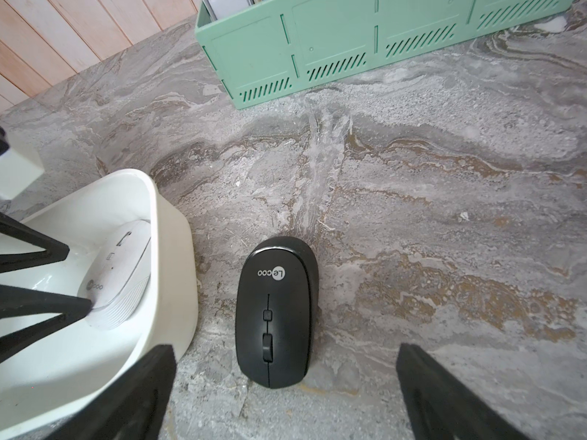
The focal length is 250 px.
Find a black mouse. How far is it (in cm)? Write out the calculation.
Location: (275, 312)
Opposite edges: (235, 308), (315, 315)
Size in pixels = sqrt((315 - 235)**2 + (315 - 308)**2) = 80 px
Actual size ~ 5.8 cm
Distance = focal length * actual size / size in pixels = 250 * 5.8 / 80 = 18.1 cm
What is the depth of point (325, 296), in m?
0.190
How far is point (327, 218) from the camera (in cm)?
21.4
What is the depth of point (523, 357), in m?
0.143
